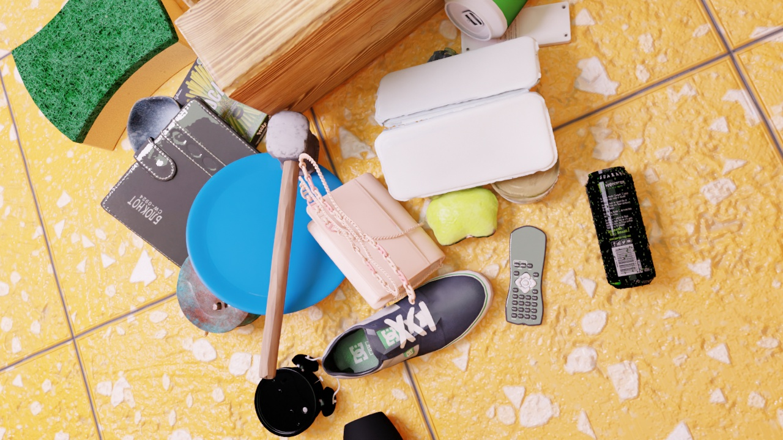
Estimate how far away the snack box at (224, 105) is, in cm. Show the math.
Opposite edges: (184, 77), (262, 140)
Actual size ≈ 14.5 cm
Size in pixels = √((262 - 184)² + (140 - 77)²) = 100 px
Focal length ≈ 560 px
Depth = focal length × actual size / size in pixels = 560 × 14.5 / 100 = 81.2 cm
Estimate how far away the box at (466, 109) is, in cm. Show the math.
Opposite edges: (374, 143), (546, 105)
Actual size ≈ 21.1 cm
Size in pixels = √((546 - 374)² + (143 - 105)²) = 176 px
Depth = focal length × actual size / size in pixels = 560 × 21.1 / 176 = 67.1 cm
